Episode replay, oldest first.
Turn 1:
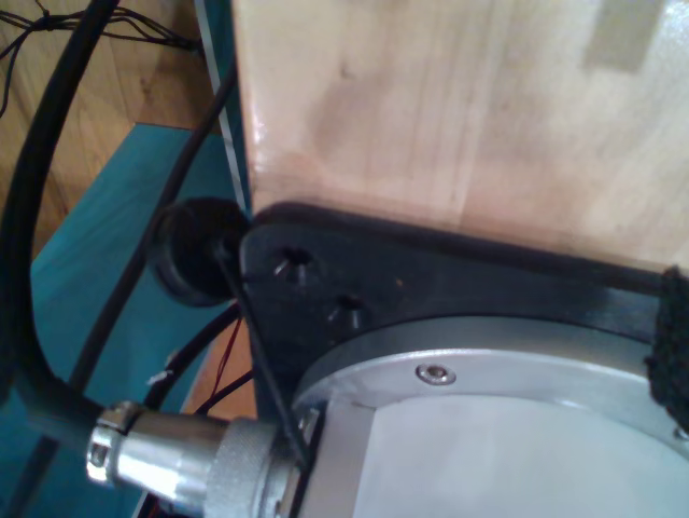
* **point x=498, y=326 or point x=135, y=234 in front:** point x=498, y=326
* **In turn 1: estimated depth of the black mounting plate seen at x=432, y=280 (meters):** 0.134
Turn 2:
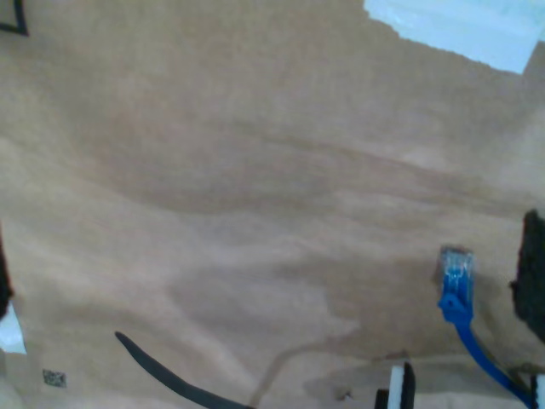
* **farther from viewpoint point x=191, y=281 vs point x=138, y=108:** point x=191, y=281
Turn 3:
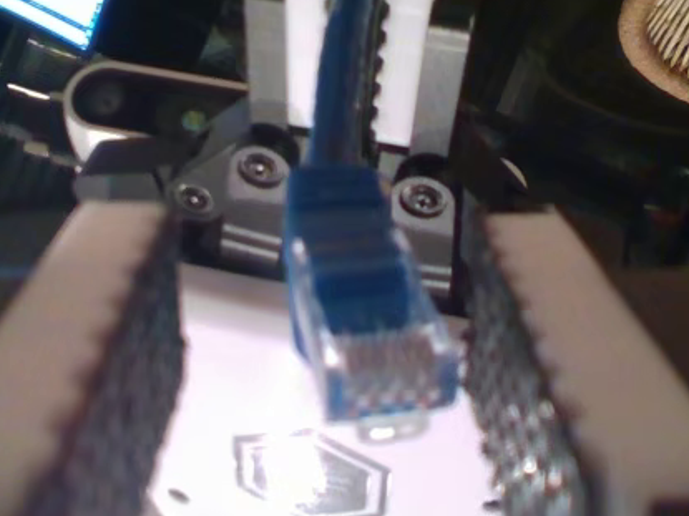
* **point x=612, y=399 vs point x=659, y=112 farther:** point x=659, y=112
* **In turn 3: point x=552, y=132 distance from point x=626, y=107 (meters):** 0.197
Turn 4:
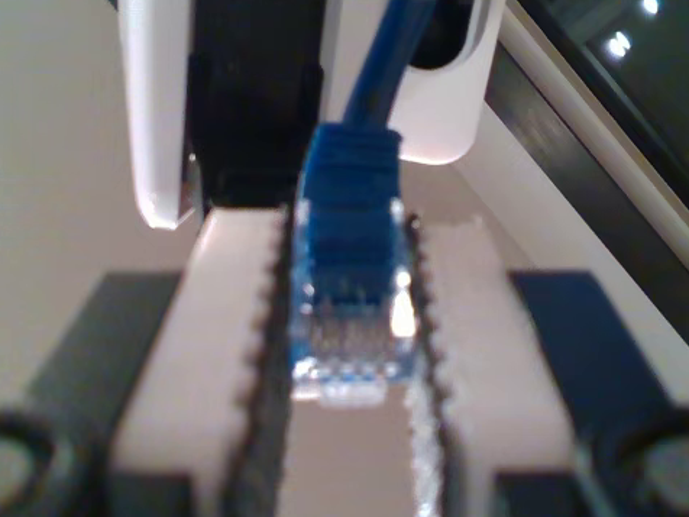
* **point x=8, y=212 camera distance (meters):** 0.511
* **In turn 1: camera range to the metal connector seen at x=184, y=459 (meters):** 0.150
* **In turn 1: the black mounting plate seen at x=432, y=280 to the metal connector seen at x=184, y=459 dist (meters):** 0.070
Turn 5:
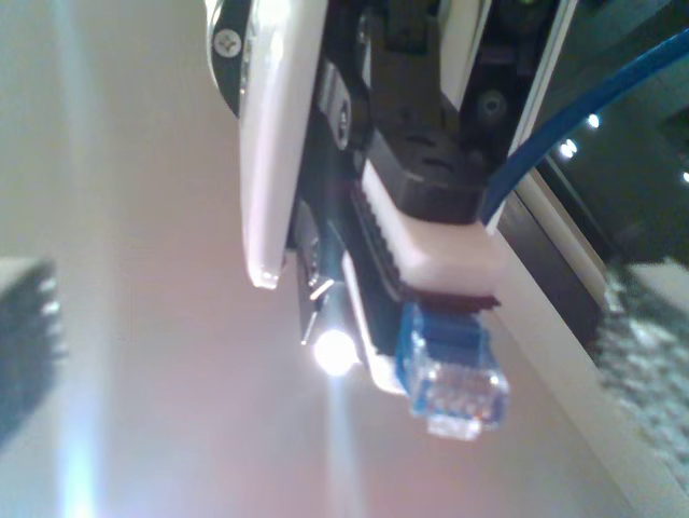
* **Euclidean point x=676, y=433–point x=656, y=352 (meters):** 0.013
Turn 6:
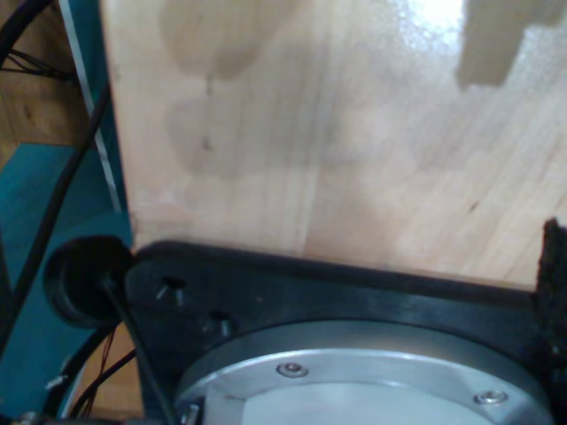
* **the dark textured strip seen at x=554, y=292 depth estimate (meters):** 0.124
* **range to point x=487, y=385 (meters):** 0.143
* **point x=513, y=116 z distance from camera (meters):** 0.104
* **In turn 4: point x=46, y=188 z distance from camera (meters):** 0.523
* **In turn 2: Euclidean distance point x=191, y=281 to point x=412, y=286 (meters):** 0.118
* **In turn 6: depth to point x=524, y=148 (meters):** 0.109
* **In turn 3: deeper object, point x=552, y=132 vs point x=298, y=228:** point x=552, y=132
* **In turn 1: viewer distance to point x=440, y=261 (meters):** 0.130
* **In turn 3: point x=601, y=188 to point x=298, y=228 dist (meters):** 2.628
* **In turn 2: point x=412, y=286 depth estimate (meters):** 0.247
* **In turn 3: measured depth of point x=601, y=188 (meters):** 2.645
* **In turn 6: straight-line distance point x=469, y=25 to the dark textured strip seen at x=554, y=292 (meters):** 0.066
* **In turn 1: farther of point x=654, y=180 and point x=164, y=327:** point x=164, y=327
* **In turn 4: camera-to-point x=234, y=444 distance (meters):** 0.077
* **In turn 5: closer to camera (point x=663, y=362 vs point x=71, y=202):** point x=663, y=362
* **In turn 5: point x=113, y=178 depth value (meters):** 0.600
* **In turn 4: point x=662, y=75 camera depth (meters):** 2.269
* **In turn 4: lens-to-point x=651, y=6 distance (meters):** 2.212
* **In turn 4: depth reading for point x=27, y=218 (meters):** 0.514
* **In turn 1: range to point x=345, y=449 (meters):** 0.146
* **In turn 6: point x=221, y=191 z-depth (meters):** 0.124
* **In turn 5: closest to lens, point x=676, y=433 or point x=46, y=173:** point x=676, y=433
